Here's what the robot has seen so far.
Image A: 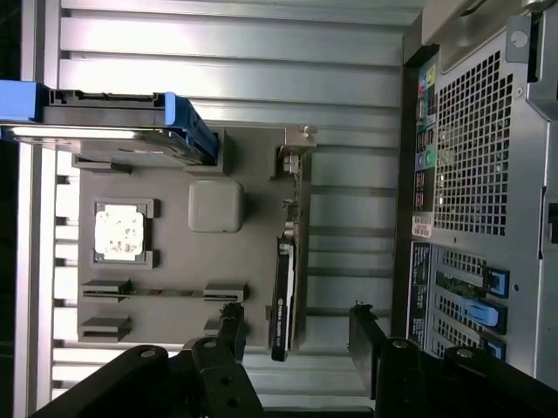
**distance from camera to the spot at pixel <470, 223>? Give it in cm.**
22.7 cm

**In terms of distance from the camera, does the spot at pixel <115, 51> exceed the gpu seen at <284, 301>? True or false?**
true

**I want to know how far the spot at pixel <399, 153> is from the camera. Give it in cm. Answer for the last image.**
31.8 cm

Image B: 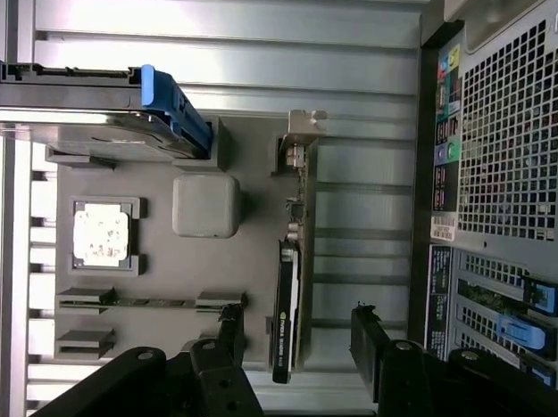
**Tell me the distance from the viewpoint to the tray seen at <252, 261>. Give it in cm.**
29.8 cm

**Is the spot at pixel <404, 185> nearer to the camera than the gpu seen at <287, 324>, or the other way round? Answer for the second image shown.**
the gpu seen at <287, 324>

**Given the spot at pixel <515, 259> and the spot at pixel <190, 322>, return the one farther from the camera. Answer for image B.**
the spot at pixel <190, 322>

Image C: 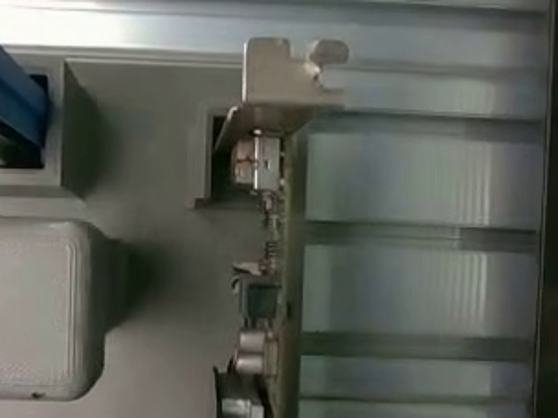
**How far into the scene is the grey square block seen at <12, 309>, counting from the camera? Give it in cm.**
10.7 cm

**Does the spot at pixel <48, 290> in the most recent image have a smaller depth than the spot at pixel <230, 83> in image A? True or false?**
true

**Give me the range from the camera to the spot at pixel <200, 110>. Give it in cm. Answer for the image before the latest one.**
30.3 cm

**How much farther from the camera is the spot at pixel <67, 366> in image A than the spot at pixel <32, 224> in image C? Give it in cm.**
22.5 cm

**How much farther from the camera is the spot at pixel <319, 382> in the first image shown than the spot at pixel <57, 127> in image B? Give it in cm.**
17.8 cm

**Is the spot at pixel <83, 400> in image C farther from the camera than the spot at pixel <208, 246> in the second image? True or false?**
false

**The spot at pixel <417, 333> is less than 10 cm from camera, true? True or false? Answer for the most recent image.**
false

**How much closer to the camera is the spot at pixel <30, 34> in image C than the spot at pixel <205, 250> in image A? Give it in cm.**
7.0 cm

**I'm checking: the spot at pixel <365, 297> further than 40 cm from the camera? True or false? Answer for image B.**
false

